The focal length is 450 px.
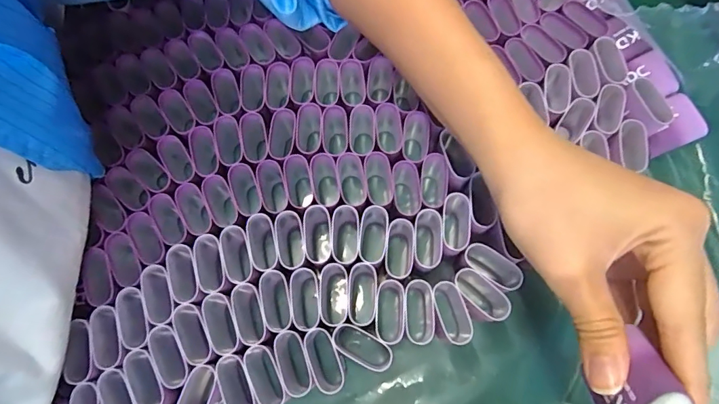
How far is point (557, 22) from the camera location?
30.0cm

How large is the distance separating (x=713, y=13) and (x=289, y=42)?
0.266m

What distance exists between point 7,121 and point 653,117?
341mm

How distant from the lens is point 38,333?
0.221 m

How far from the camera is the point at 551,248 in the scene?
0.185m

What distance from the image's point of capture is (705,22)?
27.1 centimetres

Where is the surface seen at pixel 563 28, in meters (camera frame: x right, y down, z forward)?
(0.136, -0.116, 0.299)

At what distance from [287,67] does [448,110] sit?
0.128 m

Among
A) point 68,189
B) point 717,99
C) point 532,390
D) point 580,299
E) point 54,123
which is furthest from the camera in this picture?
point 717,99

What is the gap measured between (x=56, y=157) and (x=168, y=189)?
7.1 centimetres

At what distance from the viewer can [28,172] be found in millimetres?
210

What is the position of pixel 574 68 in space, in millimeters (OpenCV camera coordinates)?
(137, -85, 287)

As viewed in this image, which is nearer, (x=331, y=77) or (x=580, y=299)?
(x=580, y=299)

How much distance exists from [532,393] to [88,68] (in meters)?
0.351

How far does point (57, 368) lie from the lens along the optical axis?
22.9 centimetres

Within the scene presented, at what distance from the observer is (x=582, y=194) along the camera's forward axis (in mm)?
184

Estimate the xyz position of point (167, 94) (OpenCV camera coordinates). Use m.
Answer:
(-0.126, -0.070, 0.293)

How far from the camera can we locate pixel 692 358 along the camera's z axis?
0.557ft

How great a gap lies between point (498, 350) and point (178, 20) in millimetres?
311

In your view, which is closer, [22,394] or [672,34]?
[22,394]

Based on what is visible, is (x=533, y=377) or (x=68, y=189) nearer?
(x=68, y=189)

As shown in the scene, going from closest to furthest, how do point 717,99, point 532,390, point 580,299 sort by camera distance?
point 580,299, point 532,390, point 717,99

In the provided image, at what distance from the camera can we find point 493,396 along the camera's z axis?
26.7 centimetres
